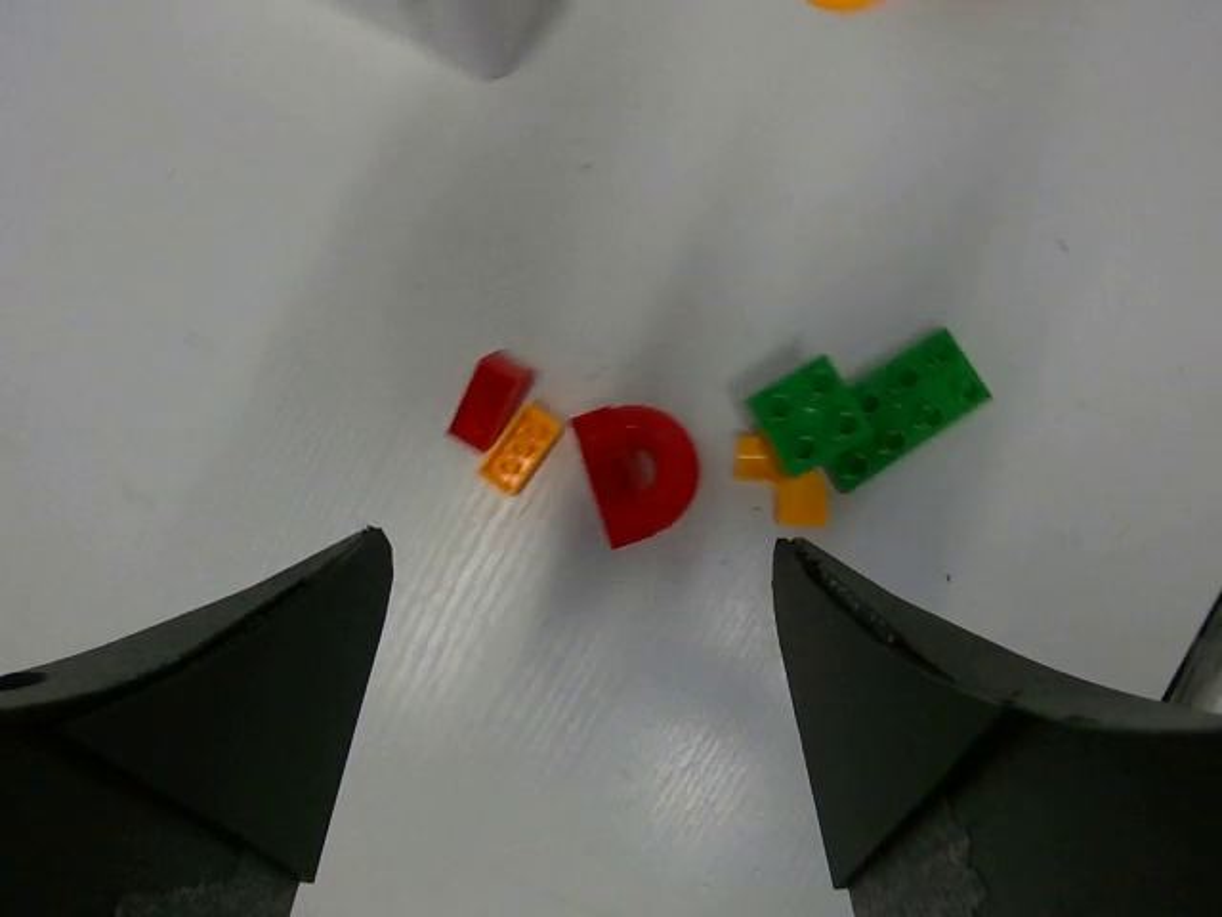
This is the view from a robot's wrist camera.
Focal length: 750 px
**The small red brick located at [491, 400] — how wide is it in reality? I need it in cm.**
1.9

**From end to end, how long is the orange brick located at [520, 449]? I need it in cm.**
3.4

